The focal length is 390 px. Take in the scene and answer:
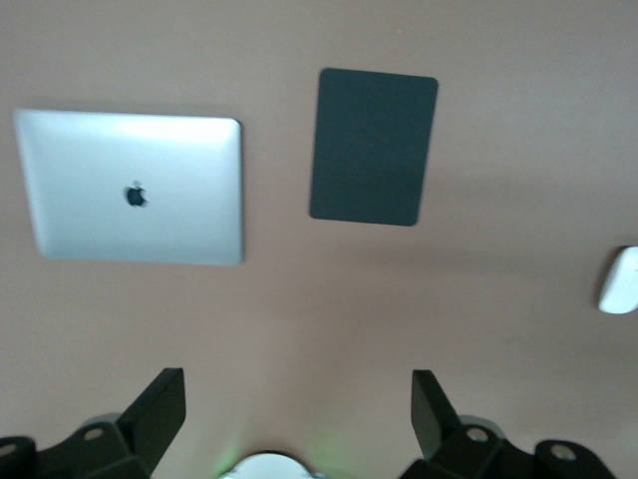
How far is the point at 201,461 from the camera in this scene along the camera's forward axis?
0.708m

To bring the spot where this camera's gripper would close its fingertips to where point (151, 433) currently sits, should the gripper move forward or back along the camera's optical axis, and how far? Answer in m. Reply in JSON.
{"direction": "back", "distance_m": 0.042}

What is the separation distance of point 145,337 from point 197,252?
0.181 meters

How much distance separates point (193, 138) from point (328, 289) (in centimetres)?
29.9

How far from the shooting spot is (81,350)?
0.637m

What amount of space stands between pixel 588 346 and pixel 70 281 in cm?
85.7

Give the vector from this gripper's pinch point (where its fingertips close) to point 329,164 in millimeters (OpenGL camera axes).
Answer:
(21, 176, -391)

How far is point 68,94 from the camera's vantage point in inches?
20.63

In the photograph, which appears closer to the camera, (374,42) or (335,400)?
(374,42)

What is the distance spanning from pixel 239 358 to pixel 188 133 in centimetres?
36.6

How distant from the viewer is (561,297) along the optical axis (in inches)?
24.52

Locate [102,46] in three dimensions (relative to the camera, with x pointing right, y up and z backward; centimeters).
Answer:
(-29.2, 26.2, -50.8)

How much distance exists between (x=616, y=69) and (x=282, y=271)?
1.804 ft

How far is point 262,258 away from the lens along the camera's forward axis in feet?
1.956

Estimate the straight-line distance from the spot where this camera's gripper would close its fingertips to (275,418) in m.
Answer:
0.579

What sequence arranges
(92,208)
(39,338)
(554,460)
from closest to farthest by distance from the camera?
(554,460)
(92,208)
(39,338)

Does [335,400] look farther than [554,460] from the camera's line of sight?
Yes

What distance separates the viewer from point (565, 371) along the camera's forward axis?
664mm

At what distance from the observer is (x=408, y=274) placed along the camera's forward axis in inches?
23.91

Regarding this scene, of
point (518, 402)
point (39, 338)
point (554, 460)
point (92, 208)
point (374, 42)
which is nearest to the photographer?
point (554, 460)

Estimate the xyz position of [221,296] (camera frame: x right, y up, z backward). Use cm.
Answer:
(-15.9, -8.4, -61.3)

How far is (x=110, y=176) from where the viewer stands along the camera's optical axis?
0.550 meters

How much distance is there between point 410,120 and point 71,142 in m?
0.476

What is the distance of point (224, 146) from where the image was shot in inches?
21.16

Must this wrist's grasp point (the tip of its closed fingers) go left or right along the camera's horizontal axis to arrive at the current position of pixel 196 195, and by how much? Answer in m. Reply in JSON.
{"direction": "left", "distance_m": 0.171}

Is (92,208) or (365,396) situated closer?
(92,208)

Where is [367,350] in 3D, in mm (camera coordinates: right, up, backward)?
(75, -179, -645)
